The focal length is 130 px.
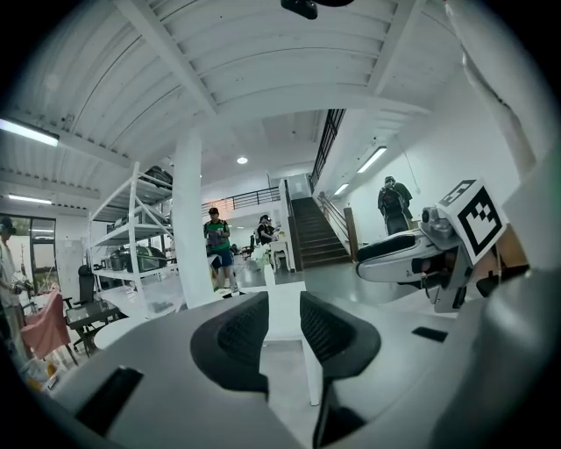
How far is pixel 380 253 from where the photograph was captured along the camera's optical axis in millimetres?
175

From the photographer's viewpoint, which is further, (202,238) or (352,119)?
(352,119)

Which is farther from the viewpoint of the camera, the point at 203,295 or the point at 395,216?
the point at 395,216

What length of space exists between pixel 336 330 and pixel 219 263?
8.565 feet

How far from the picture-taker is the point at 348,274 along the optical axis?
2.222 metres

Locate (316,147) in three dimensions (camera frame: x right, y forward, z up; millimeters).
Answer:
(1592, 5573, 3691)

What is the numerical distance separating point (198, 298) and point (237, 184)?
6.365 m

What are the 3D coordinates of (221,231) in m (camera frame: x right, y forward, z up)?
(-1.166, 2.425, -0.087)

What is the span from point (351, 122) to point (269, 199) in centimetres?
484.1

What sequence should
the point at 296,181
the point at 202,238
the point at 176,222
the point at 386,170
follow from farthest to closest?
the point at 296,181 > the point at 386,170 > the point at 202,238 > the point at 176,222

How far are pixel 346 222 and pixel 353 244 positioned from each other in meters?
0.515

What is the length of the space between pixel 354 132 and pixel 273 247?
290.2cm

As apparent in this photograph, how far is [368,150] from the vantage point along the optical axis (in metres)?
2.553

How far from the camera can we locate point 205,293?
118.7 cm

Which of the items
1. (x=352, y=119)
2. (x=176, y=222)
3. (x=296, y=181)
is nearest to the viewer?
(x=176, y=222)

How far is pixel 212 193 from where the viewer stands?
6.669 meters

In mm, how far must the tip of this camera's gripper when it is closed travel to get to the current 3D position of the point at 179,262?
1483

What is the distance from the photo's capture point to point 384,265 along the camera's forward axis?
13.3cm

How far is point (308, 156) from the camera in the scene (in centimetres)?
566.8

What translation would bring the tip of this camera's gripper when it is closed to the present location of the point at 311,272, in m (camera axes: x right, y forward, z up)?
(0.627, 2.611, -0.926)

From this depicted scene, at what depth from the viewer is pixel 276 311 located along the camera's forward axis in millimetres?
659

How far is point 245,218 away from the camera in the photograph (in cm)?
635.1

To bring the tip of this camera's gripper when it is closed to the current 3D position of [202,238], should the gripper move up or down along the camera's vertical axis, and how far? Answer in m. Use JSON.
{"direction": "down", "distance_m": 0.082}

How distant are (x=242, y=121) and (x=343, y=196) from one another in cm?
471.5

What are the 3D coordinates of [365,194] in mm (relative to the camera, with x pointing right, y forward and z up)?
(2592, 3689, 1011)

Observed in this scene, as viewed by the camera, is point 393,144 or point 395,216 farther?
point 393,144

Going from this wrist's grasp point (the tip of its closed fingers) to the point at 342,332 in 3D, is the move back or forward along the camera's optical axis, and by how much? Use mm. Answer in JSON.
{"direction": "back", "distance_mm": 56}
